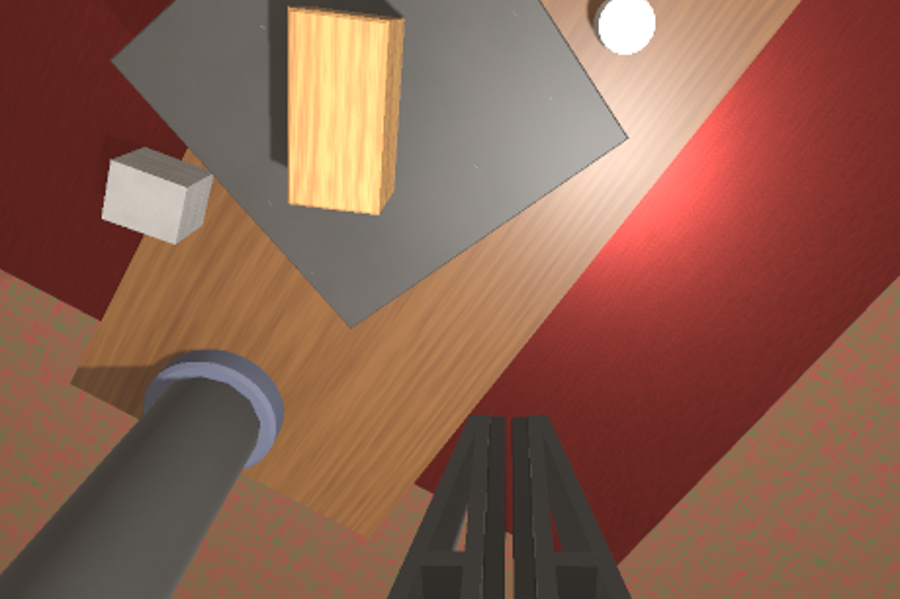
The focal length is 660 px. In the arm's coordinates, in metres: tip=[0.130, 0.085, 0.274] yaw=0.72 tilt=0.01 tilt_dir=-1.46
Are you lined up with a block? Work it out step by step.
Block: pixel (343, 108)
Spot straight below the gripper: (509, 151)
Gap right in the picture ~ -0.062 m
Gap up in the picture ~ 0.024 m
Picture right, in the arm's axes = (cos(yaw), sin(yaw)) = (cos(0.72), sin(0.72)) = (0.752, 0.659)
Picture up, in the arm's axes = (-sin(yaw), cos(yaw)) = (-0.659, 0.752)
Move = gap right * picture right + gap up * picture up = -0.062 * (0.752, 0.659) + 0.024 * (-0.659, 0.752) = (-0.062, -0.023) m
Target = tip + move = (0.130, 0.085) + (-0.062, -0.023) = (0.068, 0.062) m
Distance to move = sqrt((-0.062)**2 + (-0.023)**2) = 0.066 m
Lined up (within 0.02 m)? 0.066 >= 0.02, so no
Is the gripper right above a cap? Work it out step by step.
Cap: pixel (625, 24)
Spot straight below the gripper: (509, 151)
Gap right in the picture ~ 0.060 m
Gap up in the picture ~ 0.050 m
Picture right, in the arm's axes = (cos(yaw), sin(yaw)) = (cos(0.72), sin(0.72)) = (0.752, 0.659)
Picture up, in the arm's axes = (-sin(yaw), cos(yaw)) = (-0.659, 0.752)
Move = gap right * picture right + gap up * picture up = 0.060 * (0.752, 0.659) + 0.050 * (-0.659, 0.752) = (0.012, 0.077) m
Target = tip + move = (0.130, 0.085) + (0.012, 0.077) = (0.142, 0.162) m
Distance to move = sqrt(0.012**2 + 0.077**2) = 0.078 m
Lined up (within 0.02 m)? 0.078 >= 0.02, so no
